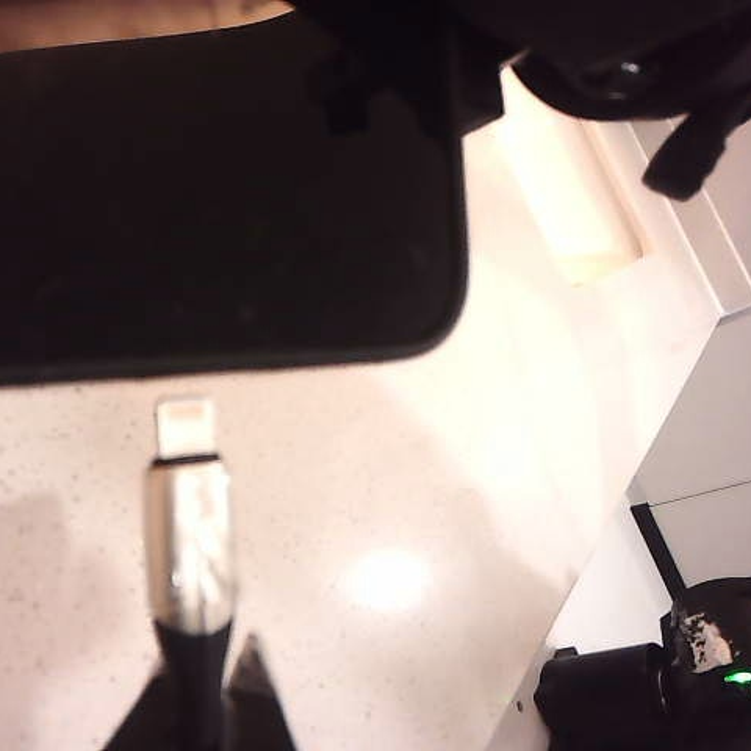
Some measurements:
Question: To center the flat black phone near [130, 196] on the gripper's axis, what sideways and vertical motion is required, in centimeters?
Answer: left 1, then up 6

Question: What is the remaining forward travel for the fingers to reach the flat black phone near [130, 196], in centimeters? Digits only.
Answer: 1

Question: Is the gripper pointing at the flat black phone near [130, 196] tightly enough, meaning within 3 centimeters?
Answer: No

